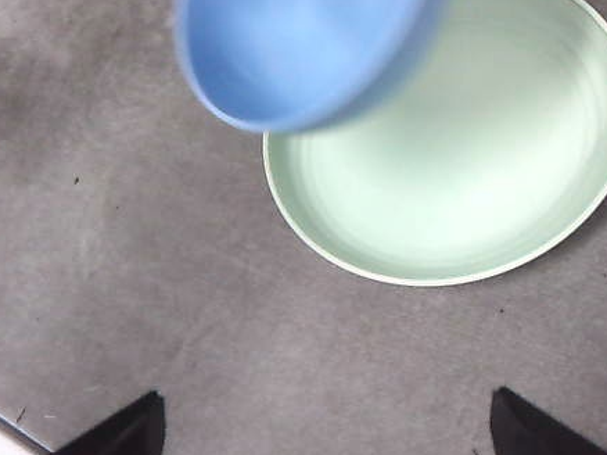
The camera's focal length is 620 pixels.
Measured from the camera, the spot at column 464, row 181 is 0.348 m away.
Looking at the spot at column 570, row 350 and the spot at column 527, row 448, the camera sits closer to the spot at column 527, row 448.
The estimated distance from the spot at column 527, row 448 to the spot at column 311, row 316 is 0.251 m.
Looking through the camera, the spot at column 311, row 316 is about 0.348 m away.
Between the spot at column 75, row 90 and the spot at column 566, row 237, the one that comes first in depth is the spot at column 566, row 237.
